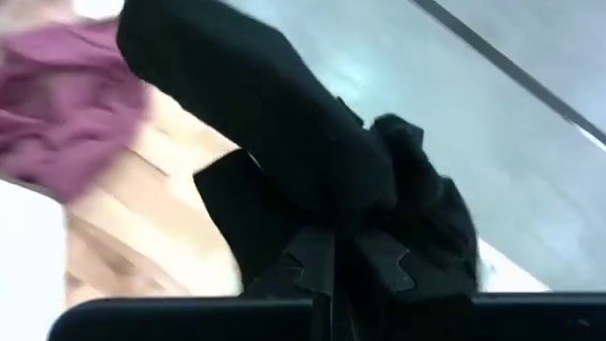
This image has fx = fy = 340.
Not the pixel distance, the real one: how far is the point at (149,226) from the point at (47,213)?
about 0.10 m
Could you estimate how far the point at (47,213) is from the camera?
about 0.37 m
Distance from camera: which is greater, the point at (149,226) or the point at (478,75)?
the point at (478,75)
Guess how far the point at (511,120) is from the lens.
about 1.50 m
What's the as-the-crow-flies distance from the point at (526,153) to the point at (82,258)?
about 1.67 m
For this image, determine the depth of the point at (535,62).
about 1.59 m
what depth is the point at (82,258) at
about 0.38 m
